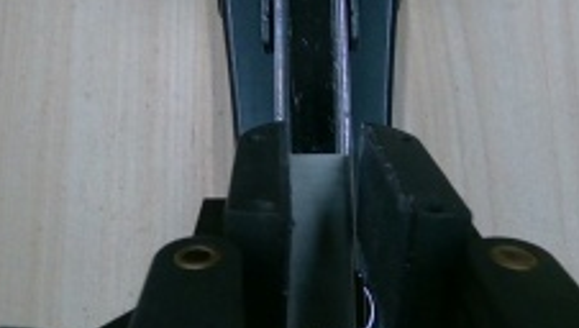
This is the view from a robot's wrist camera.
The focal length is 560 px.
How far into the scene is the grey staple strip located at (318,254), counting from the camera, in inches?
Around 3.8in
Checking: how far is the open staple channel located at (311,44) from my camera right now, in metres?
Around 0.115m
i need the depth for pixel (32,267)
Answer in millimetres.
Around 159mm
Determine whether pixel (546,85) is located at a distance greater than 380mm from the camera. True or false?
False
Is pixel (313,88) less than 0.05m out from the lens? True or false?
False
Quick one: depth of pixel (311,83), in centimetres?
Around 11.2cm
